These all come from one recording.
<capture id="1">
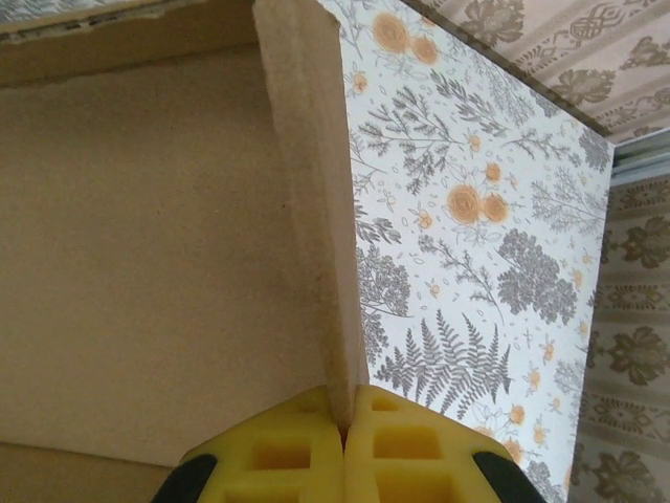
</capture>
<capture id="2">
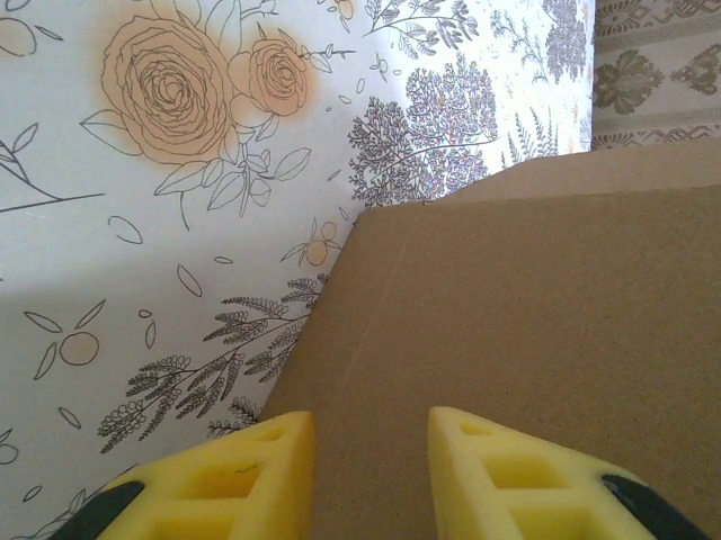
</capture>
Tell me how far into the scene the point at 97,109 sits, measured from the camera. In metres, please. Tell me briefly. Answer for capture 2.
Estimated at 0.114 meters.
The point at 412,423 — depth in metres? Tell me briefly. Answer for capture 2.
0.117 meters.
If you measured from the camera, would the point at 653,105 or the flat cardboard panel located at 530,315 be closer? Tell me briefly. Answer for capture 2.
The flat cardboard panel located at 530,315, I think.
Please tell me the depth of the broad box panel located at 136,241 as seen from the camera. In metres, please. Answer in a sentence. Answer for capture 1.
The camera is 0.138 meters from the broad box panel located at 136,241.
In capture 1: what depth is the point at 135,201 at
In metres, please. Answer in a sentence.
It's 0.135 meters away.
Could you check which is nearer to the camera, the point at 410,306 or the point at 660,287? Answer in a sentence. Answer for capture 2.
The point at 660,287 is closer.
